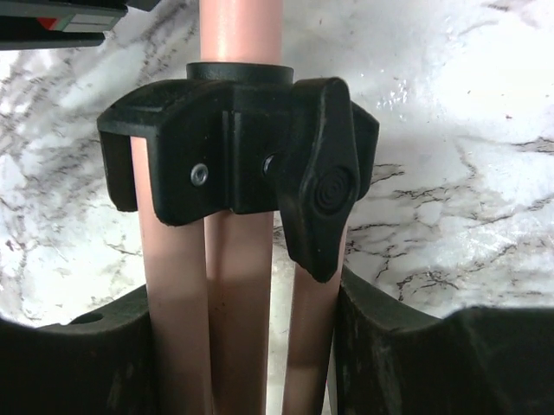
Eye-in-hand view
Q1. I'd like the distance from the camera to the spot at pixel x=170, y=391. Measure in inches. No need to be exact. Reply in plain English.
A1. Relative to the camera, the spot at pixel x=170, y=391 sits at a depth of 3 inches.

Q2. Checking: how far is the spot at pixel x=366, y=322 from my camera right now, in inches? No need to be exact. Reply in plain English.
A2. The image puts the spot at pixel x=366, y=322 at a depth of 3 inches.

Q3. Which sits in front relative to the camera, the spot at pixel x=185, y=133 or the spot at pixel x=372, y=238? Reply in plain English.
A3. Of the spot at pixel x=372, y=238 and the spot at pixel x=185, y=133, the one nearer the lens is the spot at pixel x=185, y=133.

Q4. Guess how far the spot at pixel x=312, y=201 is from the lens. Measure in inches. No need to be exact. Reply in plain English.
A4. The image puts the spot at pixel x=312, y=201 at a depth of 3 inches.

Q5. I want to know how far the spot at pixel x=367, y=86 is from the camera. Measure in inches. No need to be exact. Reply in plain English.
A5. The range from the camera to the spot at pixel x=367, y=86 is 6 inches.

